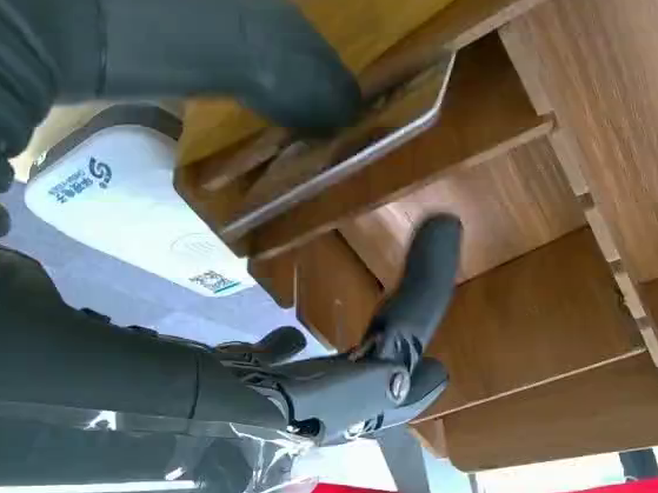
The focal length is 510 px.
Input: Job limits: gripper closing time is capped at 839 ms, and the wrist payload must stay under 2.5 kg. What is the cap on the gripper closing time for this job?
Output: The gripper closing time is capped at 839 ms.
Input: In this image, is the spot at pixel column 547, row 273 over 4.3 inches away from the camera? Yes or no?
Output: yes
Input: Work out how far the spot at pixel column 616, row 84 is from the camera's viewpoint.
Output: 5.9 inches
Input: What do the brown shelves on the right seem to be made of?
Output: They seem to be made of wood or a wood-look board.
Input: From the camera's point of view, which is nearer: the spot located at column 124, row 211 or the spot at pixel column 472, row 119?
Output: the spot at pixel column 472, row 119
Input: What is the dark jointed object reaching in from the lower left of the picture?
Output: It is a robotic hand with dark grey fingers.
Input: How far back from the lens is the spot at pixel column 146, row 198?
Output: 8.8 inches
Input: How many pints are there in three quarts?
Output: Six pints
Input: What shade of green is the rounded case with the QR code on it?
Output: It's not green; it's white.
